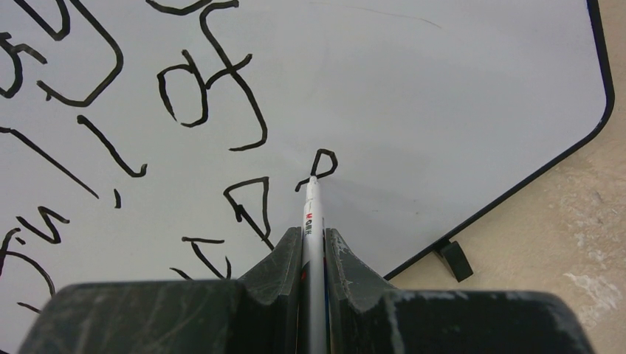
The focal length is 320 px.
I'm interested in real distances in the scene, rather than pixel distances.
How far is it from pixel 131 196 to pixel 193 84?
72mm

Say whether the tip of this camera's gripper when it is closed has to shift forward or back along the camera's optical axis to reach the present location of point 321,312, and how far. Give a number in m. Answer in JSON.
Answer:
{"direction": "back", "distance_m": 0.056}

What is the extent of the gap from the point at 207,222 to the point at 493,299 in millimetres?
179

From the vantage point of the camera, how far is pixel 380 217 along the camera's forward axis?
0.703ft

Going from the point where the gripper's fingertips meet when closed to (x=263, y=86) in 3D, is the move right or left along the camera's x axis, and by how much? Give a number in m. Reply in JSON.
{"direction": "left", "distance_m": 0.027}

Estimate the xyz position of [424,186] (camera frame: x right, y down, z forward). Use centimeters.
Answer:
(6.9, 0.4, 21.0)

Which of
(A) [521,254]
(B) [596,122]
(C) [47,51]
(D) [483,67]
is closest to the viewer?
(C) [47,51]

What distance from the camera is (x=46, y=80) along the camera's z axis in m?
0.143

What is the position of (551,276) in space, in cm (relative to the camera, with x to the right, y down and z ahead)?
(16.6, 6.8, 22.7)

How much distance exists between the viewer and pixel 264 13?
0.149 meters

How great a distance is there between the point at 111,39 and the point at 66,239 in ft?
0.372

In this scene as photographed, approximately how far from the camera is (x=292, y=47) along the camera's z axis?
0.157m

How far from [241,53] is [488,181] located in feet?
0.581

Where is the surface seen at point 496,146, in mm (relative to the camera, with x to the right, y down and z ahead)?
(115, -23, 206)

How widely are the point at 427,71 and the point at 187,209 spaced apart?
156mm

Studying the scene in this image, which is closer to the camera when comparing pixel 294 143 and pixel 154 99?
pixel 154 99

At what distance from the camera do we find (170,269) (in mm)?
200

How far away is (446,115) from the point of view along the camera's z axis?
18.9 centimetres

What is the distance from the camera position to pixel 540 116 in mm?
202

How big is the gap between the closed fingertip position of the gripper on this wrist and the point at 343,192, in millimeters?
58

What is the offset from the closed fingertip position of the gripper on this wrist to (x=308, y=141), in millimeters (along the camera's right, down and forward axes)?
(-4, -48, 33)

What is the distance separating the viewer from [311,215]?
0.493 ft

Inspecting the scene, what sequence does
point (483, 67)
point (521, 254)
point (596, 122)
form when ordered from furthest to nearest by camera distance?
1. point (521, 254)
2. point (596, 122)
3. point (483, 67)

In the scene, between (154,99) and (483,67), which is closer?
(154,99)

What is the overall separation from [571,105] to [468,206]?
0.090 m

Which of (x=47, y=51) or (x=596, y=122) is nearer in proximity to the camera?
(x=47, y=51)

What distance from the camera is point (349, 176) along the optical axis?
0.196 metres
